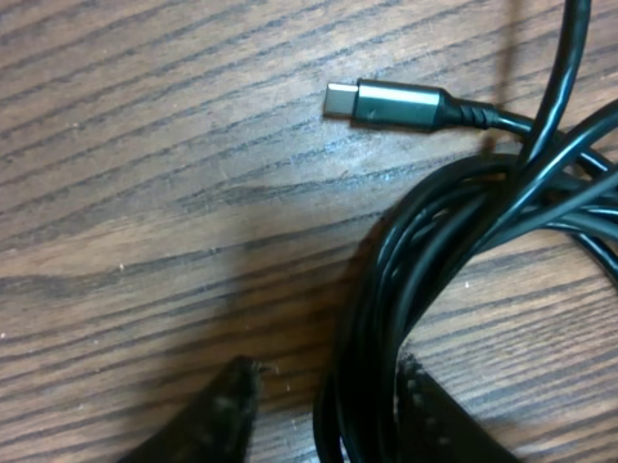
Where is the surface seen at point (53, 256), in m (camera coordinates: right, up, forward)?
(-0.067, -0.007, 0.112)

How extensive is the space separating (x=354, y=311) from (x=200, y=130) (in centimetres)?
6.2

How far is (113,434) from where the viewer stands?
0.366ft

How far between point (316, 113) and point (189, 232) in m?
0.046

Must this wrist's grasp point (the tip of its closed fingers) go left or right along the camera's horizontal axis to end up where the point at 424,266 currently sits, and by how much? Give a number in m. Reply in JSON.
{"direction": "right", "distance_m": 0.023}

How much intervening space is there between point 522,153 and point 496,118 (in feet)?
0.063

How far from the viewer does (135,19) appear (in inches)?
4.45

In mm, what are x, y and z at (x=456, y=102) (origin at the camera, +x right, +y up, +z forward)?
(39, 34, 109)

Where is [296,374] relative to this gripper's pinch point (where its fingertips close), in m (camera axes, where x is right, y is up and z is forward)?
(-0.008, -0.004, 0.016)

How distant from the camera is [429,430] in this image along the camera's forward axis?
0.067 m

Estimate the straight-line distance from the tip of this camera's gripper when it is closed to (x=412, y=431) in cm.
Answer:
2.3

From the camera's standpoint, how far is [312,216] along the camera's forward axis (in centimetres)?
11.2

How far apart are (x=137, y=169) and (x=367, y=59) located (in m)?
0.068

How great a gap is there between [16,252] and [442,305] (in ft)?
0.371

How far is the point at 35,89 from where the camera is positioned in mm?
113

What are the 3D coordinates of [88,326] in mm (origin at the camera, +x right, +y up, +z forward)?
(-58, -25, 112)

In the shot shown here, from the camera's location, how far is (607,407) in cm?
11.0

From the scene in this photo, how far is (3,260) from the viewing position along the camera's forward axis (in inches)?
4.43

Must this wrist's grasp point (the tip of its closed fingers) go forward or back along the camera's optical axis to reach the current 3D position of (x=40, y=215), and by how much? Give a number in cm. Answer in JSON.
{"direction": "forward", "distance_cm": 1.8}

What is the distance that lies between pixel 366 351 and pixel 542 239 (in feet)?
0.190

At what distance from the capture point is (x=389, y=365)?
97 mm

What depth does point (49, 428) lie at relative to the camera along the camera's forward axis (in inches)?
4.41
